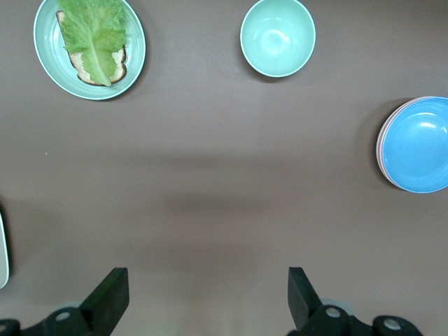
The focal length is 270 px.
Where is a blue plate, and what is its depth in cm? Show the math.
Pixel: (414, 145)
Endpoints: (413, 103), (413, 192)
Apparent size = 192 - 103 = 89 px
Real size ≈ 18.8 cm
Distance from the camera = focal length × real size / apparent size = 270 × 18.8 / 89 = 57.0 cm
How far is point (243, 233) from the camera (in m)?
0.616
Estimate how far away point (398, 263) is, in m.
0.650
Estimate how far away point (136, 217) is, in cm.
59.9
